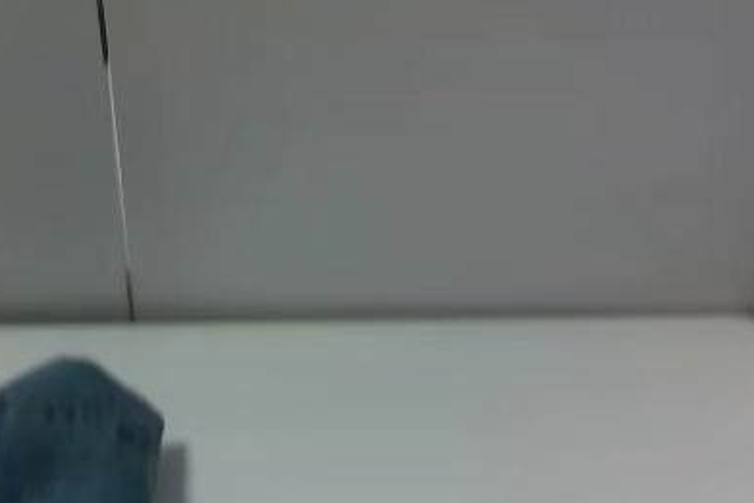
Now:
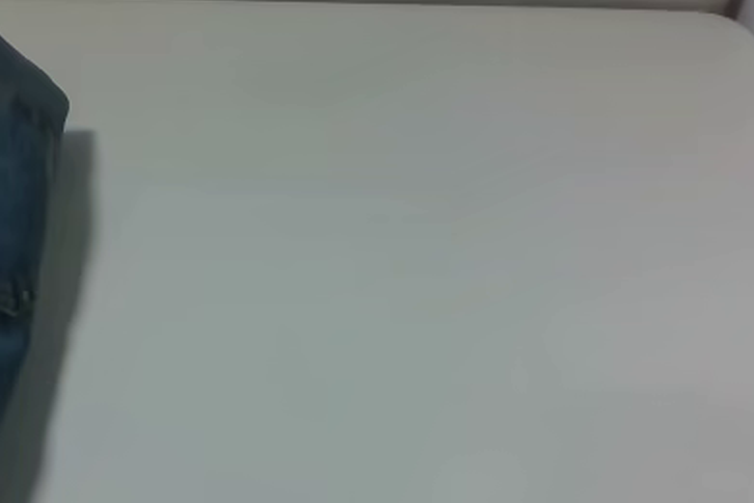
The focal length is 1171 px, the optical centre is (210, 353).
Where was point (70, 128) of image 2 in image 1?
[166, 442]
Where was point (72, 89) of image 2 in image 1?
[165, 406]
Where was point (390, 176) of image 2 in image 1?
[455, 475]
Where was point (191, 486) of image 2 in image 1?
out of view
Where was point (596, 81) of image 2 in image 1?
[640, 381]
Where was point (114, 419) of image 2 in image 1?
out of view
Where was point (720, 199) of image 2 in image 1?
out of view
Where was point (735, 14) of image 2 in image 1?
out of view
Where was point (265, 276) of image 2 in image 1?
out of view
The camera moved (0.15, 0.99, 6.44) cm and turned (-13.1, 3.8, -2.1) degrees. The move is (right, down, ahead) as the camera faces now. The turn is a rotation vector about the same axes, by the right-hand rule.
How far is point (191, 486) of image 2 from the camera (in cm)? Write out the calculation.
In image 1: out of view, so can't triangulate
Estimated depth ≈ 45.0 cm
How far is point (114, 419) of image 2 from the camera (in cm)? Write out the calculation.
In image 1: out of view, so can't triangulate
Estimated depth ≈ 47.1 cm
